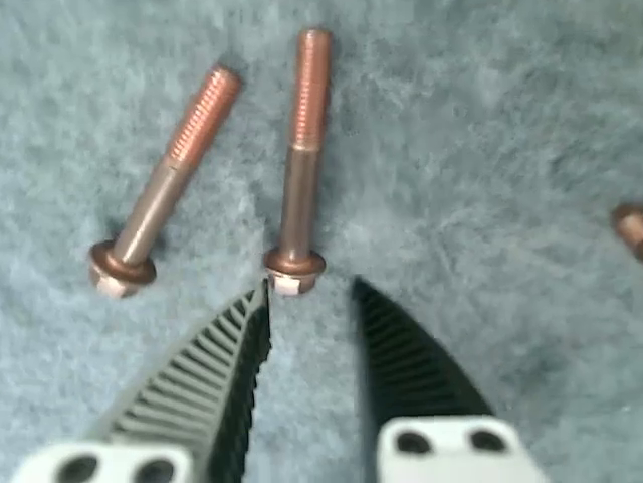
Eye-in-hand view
Checking: how far is the copper bolt at (297, 171) from my camera right now? 4.9 inches
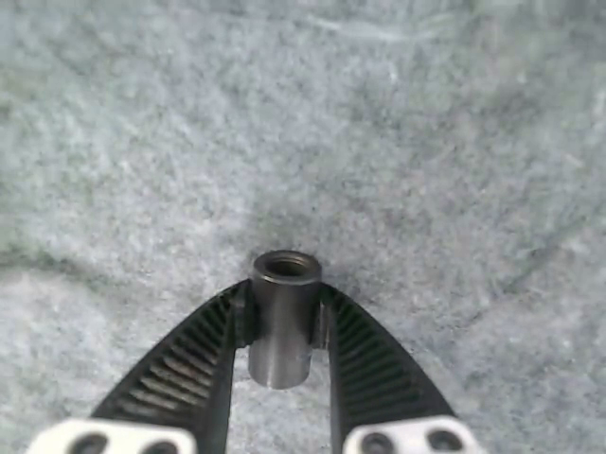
Checking: how far is pixel (266, 189) from my camera right now? 4.3 inches
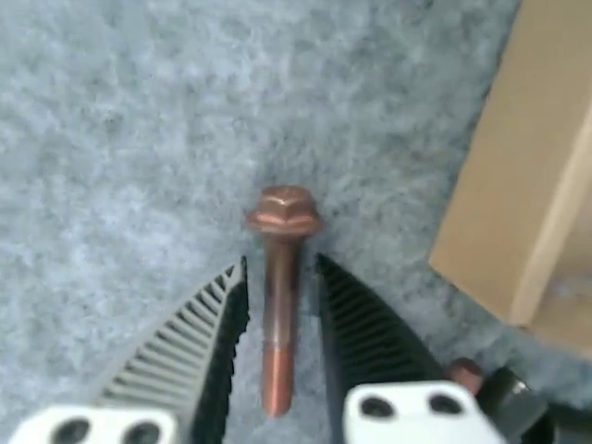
Checking: how far is the bolt at (280, 305) from my camera right now? 4.5 inches
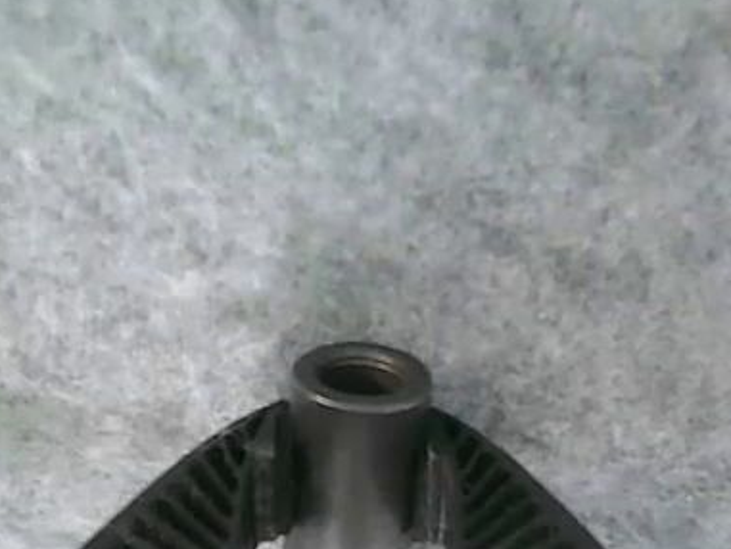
Checking: how far is the sleeve at (353, 507) from my camera right now? 4.3 inches
